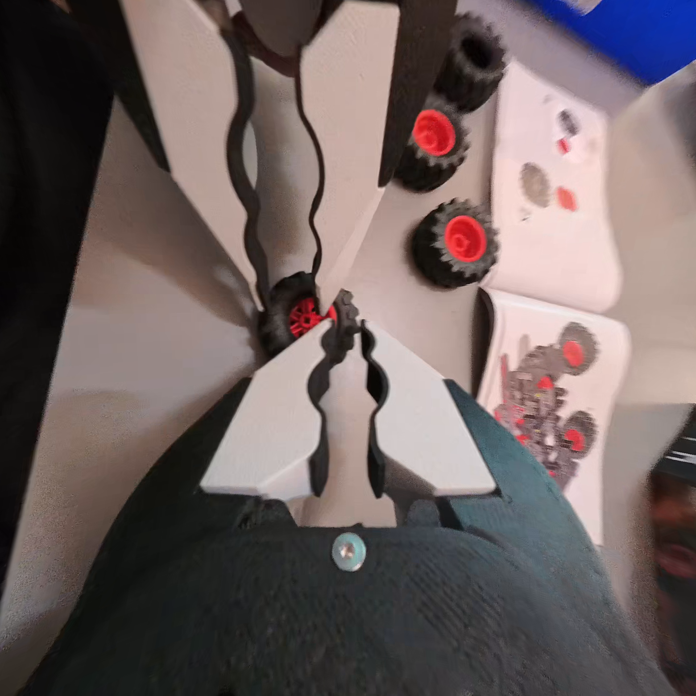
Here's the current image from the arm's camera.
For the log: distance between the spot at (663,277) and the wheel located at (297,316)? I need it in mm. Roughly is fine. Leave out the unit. 360
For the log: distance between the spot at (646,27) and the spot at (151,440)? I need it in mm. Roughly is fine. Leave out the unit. 507
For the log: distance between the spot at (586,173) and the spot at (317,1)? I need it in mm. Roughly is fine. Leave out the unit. 286
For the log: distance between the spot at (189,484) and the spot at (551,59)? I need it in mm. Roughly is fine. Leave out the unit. 416
